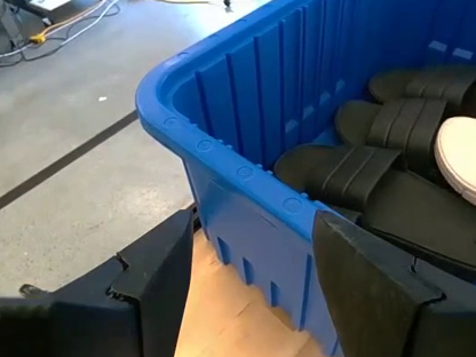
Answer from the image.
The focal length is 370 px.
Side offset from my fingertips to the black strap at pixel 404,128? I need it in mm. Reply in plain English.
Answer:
Measured left/right from the fingertips, the black strap at pixel 404,128 sits 185 mm to the right.
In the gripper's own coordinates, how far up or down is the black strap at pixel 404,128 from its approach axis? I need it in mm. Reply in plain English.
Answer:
The up/down move of the end effector in its own frame that lines it up with the black strap at pixel 404,128 is 45 mm down.
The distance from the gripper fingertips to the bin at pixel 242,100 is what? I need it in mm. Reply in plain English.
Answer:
Measured at the fingertips, my distance to the bin at pixel 242,100 is 235 mm.
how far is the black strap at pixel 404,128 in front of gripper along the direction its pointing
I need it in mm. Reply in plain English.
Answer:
The forward distance from the fingertips along the gripper's pointing direction to the black strap at pixel 404,128 is 287 mm.
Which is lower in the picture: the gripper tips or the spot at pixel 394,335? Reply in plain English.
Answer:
In the picture, the spot at pixel 394,335 appears lower than the gripper tips.
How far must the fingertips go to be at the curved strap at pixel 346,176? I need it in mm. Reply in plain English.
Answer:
The separation between the fingertips and the curved strap at pixel 346,176 measures 264 mm.
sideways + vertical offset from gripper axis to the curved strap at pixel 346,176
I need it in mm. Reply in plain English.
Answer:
The in-plane displacement from the gripper axis to the curved strap at pixel 346,176 amounts to 108 mm to the right and 77 mm down.
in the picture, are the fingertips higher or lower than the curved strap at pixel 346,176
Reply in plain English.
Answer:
In the picture, the fingertips appear lower than the curved strap at pixel 346,176.
